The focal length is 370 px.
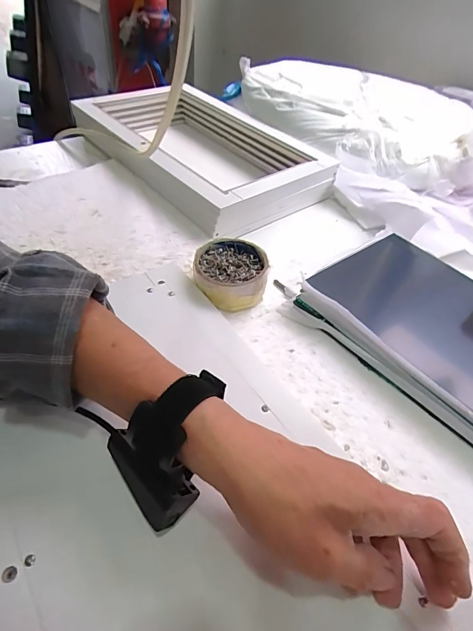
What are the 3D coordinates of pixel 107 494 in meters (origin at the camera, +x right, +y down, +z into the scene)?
(-0.094, 0.130, 0.268)

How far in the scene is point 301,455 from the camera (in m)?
0.215

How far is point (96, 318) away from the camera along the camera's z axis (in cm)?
25.0

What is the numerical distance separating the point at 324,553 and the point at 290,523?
0.021m

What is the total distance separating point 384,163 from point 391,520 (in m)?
0.595

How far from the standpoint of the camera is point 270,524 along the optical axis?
0.196 meters

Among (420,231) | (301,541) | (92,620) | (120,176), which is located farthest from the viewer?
(120,176)

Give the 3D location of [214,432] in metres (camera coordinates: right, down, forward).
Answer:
(-0.013, 0.066, 0.208)

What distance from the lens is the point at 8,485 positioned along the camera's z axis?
10.71 inches

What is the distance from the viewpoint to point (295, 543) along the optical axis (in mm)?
191

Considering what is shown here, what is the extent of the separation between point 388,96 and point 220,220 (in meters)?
0.567

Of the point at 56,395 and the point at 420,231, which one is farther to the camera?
the point at 420,231

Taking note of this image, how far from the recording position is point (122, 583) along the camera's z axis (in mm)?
232

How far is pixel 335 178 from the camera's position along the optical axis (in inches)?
24.54

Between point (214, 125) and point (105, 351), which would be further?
point (214, 125)

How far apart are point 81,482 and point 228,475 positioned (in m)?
0.136

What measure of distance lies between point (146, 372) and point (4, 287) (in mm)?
104

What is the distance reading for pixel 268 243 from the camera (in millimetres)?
598

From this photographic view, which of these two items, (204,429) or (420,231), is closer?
(204,429)

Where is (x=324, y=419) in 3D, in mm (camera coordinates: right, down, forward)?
(81, 95, 337)

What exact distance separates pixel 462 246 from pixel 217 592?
21.63 inches

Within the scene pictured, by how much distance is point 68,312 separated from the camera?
0.232 meters

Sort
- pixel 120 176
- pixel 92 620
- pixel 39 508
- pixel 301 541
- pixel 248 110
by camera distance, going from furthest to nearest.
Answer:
pixel 248 110 > pixel 120 176 > pixel 39 508 > pixel 92 620 > pixel 301 541
